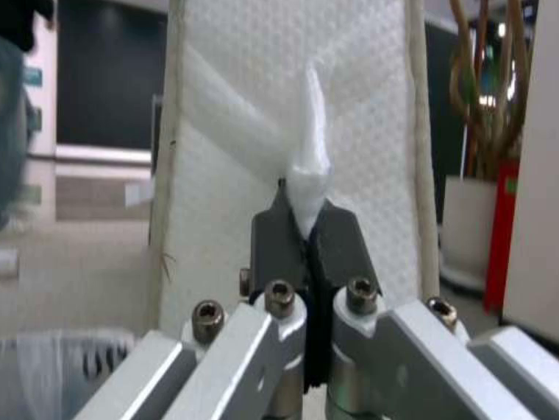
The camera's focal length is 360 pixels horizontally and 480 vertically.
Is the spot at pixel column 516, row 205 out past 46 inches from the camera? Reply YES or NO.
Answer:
YES
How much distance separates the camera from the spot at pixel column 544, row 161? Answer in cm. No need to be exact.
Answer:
147 centimetres
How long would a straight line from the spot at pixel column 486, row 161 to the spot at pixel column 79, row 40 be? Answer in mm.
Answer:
5261 millimetres
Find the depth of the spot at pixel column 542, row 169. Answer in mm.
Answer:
1476 millimetres
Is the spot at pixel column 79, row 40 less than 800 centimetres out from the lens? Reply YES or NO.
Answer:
YES
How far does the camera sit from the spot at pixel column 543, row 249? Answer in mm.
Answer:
1468 millimetres
